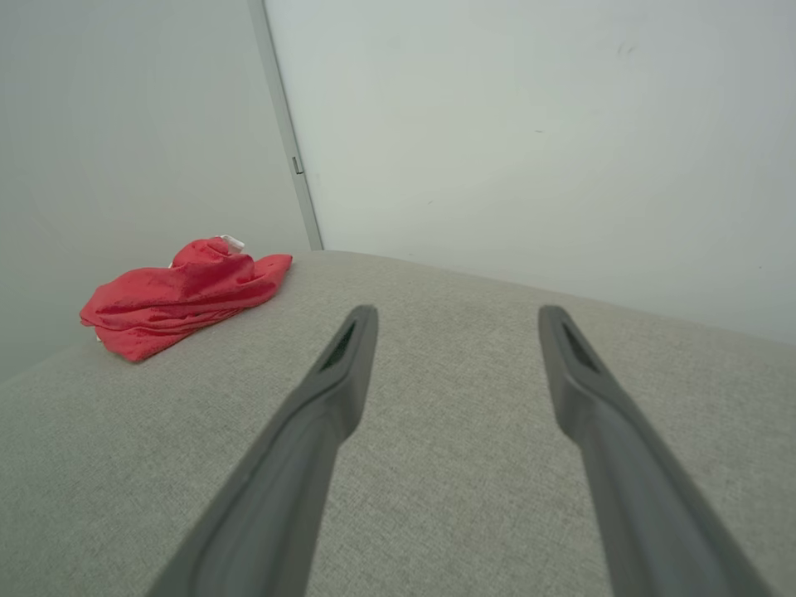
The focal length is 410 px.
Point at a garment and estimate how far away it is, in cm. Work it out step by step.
Location: (180, 298)
Edges: (173, 262), (204, 327)
Size in the image = √((204 - 173)² + (327 - 262)²) = 72 px
True size ≈ 7.3 cm
Distance = focal length · true size / size in the image = 410 · 7.3 / 72 = 41.6 cm
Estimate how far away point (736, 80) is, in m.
0.416
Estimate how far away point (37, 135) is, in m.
0.544
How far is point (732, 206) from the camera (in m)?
0.462
